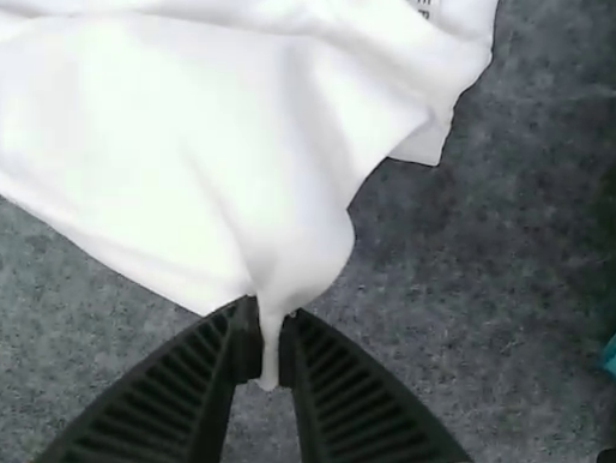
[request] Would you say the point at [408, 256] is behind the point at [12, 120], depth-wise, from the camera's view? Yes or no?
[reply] yes
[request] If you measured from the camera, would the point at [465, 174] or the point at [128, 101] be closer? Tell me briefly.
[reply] Pretty sure it's the point at [128, 101].
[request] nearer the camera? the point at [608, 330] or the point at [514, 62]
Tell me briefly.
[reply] Should be the point at [514, 62].
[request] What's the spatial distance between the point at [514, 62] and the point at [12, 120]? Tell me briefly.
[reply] 14.9 cm
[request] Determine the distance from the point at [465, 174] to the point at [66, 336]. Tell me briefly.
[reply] About 14.4 cm apart.
